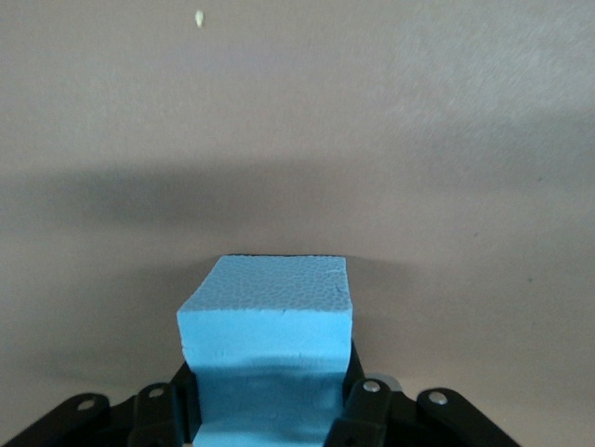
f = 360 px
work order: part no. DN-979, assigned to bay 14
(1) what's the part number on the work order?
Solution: the part number is DN-979.
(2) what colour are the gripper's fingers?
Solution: the gripper's fingers are black.
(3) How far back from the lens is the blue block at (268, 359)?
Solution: The distance from the camera to the blue block at (268, 359) comes out to 12.6cm.
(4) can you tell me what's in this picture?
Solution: a black gripper is holding a light blue block with a textured top, in front of a plain greyish-beige surface with soft shadows and a small pale speck near the top.
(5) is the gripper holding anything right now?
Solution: yes, it's holding a light blue block between its fingers.
